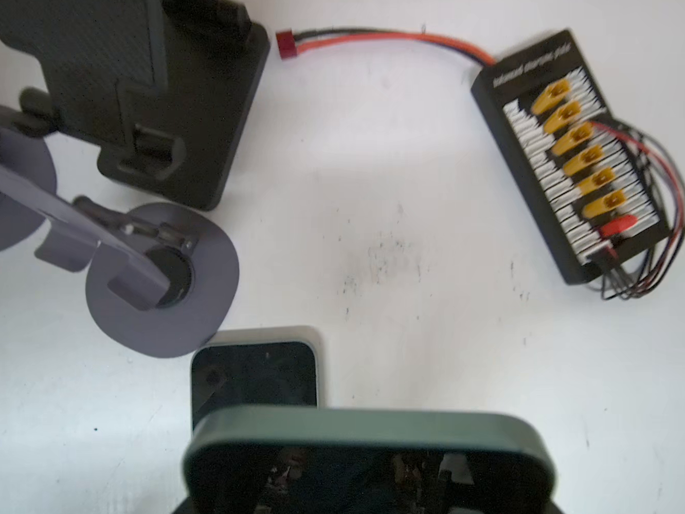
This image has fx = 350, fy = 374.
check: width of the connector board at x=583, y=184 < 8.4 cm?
yes
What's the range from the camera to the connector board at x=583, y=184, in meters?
0.216 m
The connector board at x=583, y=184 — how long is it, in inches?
5.6 in
